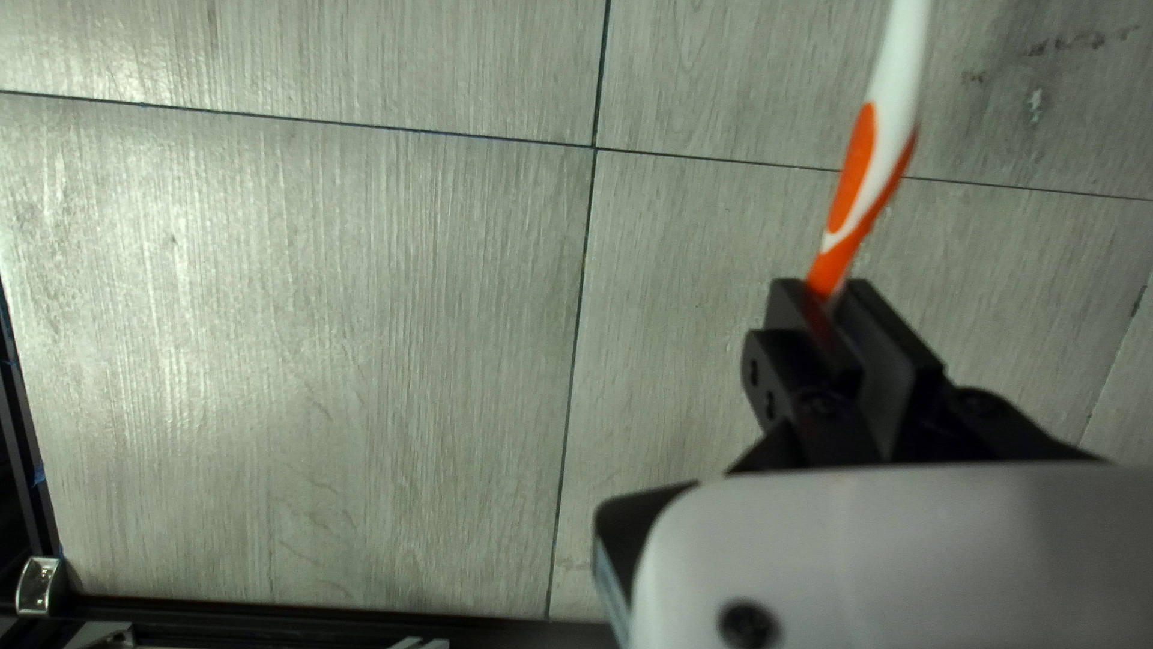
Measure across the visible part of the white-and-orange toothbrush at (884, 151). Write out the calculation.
Actual span ≈ 1.1 cm
Edges: (850, 141), (908, 159)
Span in pixels = sqrt((908 - 850)^2 + (159 - 141)^2) = 61 px
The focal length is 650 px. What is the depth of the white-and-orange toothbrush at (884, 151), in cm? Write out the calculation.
Depth = focal length * actual span / span in pixels = 650 * 1.1 / 61 = 11.7 cm
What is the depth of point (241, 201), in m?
0.33
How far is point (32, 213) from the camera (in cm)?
32.9
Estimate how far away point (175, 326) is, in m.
0.35
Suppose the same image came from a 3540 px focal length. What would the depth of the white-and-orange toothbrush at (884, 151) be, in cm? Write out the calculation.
Depth = focal length * actual span / span in pixels = 3540 * 1.1 / 61 = 63.8 cm
